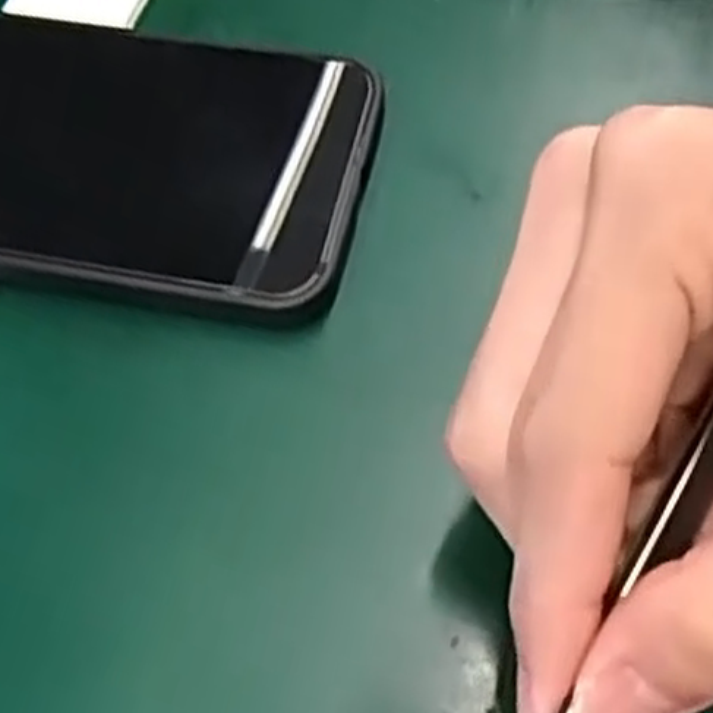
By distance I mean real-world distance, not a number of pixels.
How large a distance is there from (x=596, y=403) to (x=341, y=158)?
0.411 ft

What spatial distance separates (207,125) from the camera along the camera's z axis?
27.5cm

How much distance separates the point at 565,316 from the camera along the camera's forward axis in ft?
0.574

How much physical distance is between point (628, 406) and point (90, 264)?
13.7 cm

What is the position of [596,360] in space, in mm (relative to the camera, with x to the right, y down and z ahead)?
(37, 1, 169)

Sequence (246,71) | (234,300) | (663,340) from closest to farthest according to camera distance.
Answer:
(663,340) → (234,300) → (246,71)

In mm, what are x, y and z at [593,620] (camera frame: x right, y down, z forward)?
(37, 41, 174)

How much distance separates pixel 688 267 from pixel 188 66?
16.5 centimetres

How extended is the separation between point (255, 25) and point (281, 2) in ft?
0.041

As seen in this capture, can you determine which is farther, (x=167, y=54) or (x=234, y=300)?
(x=167, y=54)

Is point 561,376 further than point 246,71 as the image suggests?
No

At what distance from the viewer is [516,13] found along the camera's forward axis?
313mm

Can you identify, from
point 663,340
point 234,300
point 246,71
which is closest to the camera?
point 663,340

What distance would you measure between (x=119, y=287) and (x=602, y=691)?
14.0 centimetres

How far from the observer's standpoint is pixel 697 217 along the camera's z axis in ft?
0.544

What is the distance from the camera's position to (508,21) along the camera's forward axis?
12.40 inches

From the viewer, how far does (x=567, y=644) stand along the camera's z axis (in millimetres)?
176

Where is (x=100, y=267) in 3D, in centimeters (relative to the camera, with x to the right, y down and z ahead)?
(-5.9, -2.1, 25.3)

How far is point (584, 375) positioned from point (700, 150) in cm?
3.9

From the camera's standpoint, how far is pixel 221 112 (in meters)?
0.276

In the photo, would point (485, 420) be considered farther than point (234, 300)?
No

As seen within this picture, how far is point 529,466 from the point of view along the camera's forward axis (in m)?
0.172

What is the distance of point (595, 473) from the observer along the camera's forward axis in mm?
168
